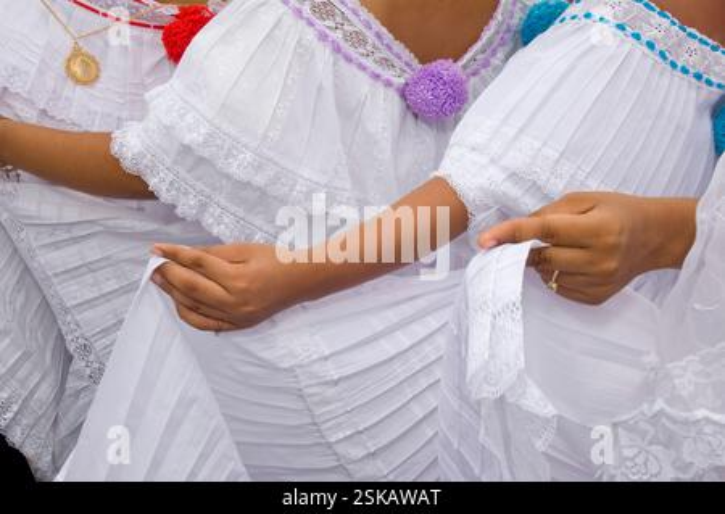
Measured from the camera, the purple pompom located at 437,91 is 135cm away.
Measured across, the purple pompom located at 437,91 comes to 6cm.
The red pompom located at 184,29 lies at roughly 141cm from the camera.
